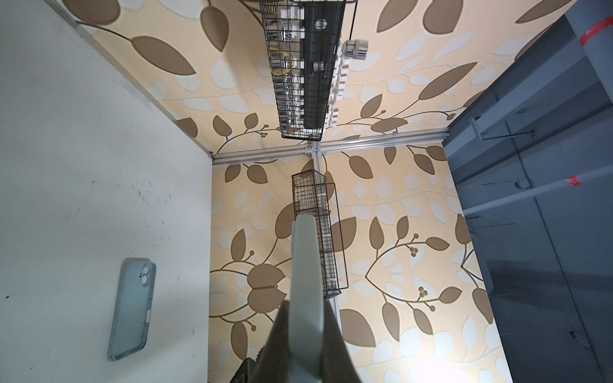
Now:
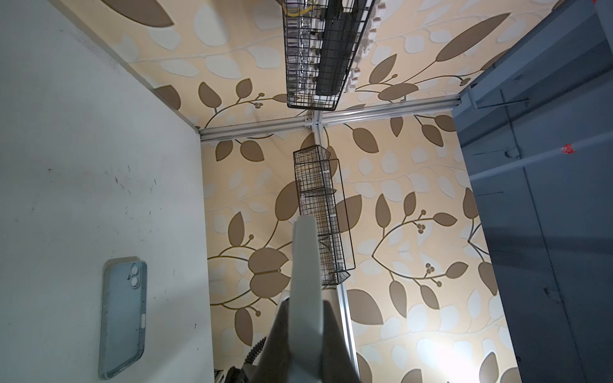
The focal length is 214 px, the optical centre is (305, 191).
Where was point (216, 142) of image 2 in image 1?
[226, 165]
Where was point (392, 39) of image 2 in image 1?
[376, 82]
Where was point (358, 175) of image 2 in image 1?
[353, 198]
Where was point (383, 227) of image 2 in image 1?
[376, 249]
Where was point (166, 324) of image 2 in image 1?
[167, 324]
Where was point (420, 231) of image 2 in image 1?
[413, 254]
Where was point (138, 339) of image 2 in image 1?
[142, 332]
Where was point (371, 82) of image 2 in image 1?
[362, 117]
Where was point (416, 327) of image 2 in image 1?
[409, 353]
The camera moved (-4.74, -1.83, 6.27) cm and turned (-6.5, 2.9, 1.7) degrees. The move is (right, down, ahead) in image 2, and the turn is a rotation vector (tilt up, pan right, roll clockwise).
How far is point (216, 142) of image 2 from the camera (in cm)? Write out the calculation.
Match in image 1: (226, 165)
Lens distortion: small
Corrected for the turn = (226, 165) rotated by (6.5, -2.9, -1.7) degrees = (211, 142)
Disparity in x = 211 - 216 = -5 px, too small to triangulate
Estimated depth ≈ 79.0 cm
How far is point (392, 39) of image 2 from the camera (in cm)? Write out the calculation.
Match in image 1: (376, 82)
Lens distortion: small, but non-square pixels can throw off triangulation
Estimated depth ≈ 50.1 cm
